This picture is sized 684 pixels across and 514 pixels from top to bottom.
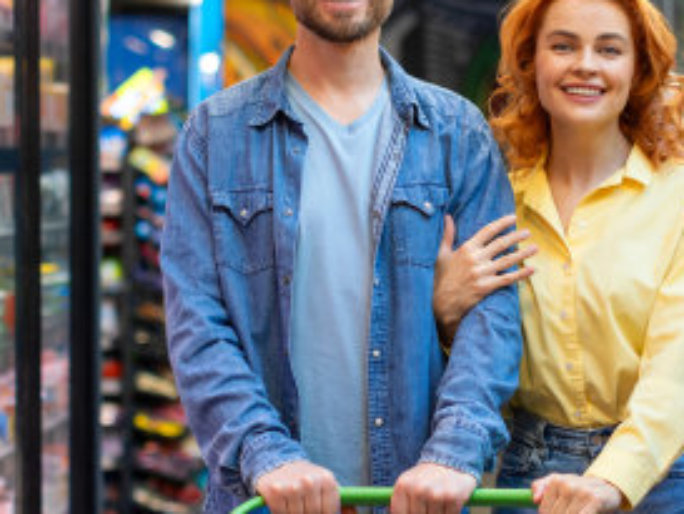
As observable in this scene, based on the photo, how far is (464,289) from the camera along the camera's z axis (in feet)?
8.30

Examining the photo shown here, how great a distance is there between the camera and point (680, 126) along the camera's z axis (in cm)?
276

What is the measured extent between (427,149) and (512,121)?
9.7 inches

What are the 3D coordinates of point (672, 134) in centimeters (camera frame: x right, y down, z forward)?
(57, -21, 272)

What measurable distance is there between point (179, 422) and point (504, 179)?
5.19 m

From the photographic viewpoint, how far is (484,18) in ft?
42.6

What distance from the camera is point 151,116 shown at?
785 centimetres

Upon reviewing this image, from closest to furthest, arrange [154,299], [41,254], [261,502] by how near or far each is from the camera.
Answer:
[261,502], [41,254], [154,299]

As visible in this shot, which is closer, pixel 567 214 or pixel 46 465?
pixel 567 214

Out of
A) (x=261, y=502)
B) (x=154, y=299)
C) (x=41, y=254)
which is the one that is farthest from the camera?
(x=154, y=299)

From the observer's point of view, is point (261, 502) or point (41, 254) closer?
point (261, 502)

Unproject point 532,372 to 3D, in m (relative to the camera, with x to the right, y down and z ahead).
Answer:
(0.32, 0.19, 2.66)

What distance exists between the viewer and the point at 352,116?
2.64 m

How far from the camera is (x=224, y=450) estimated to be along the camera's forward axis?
7.83ft

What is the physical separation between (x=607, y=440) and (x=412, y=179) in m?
0.53

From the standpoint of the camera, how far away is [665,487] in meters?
2.61

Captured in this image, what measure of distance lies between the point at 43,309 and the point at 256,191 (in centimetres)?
276

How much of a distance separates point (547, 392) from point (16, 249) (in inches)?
94.5

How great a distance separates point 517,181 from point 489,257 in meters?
0.27

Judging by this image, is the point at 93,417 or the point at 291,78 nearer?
the point at 291,78

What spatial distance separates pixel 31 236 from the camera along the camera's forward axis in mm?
4598

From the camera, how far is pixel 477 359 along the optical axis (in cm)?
248

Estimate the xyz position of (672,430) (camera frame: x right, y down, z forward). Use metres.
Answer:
(0.51, 0.27, 2.45)
